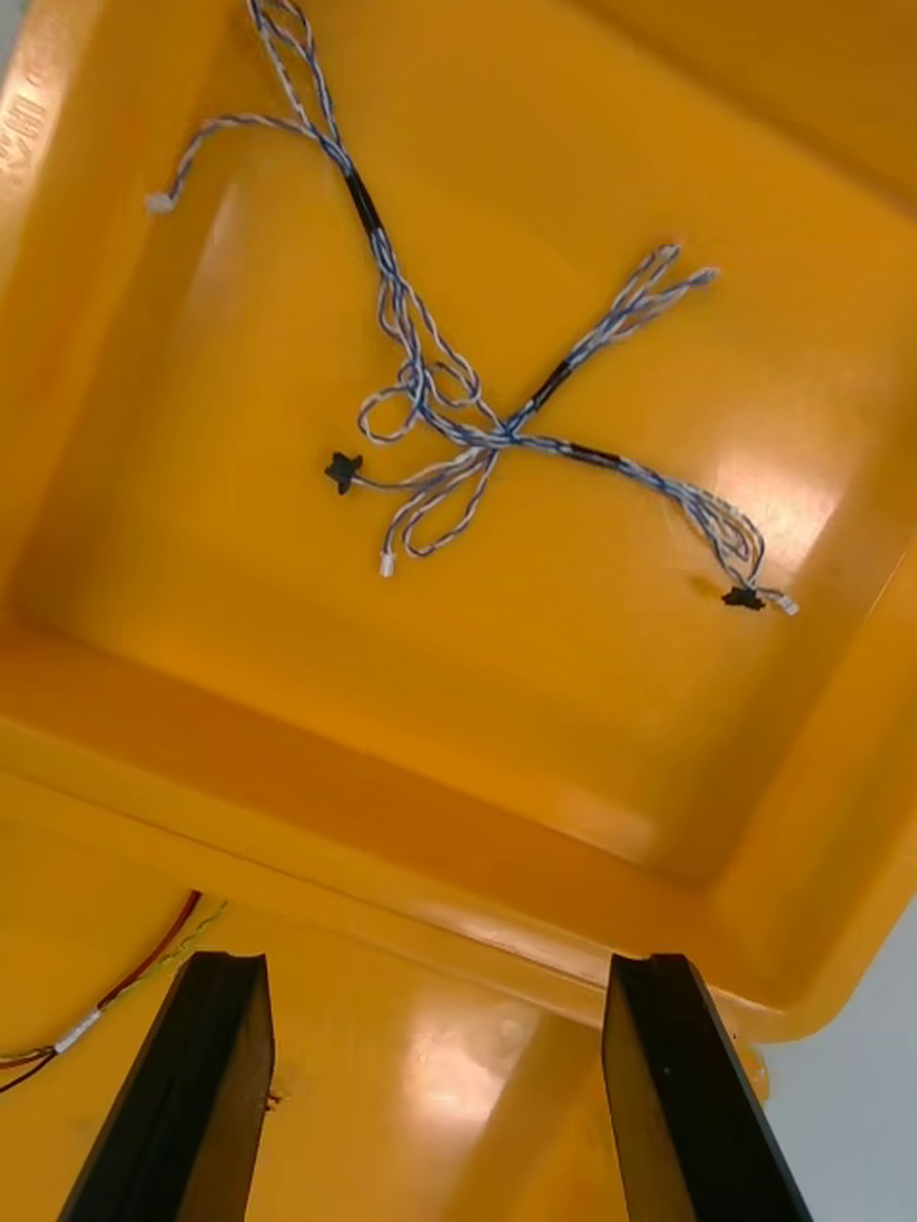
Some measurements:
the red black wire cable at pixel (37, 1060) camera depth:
30.3 centimetres
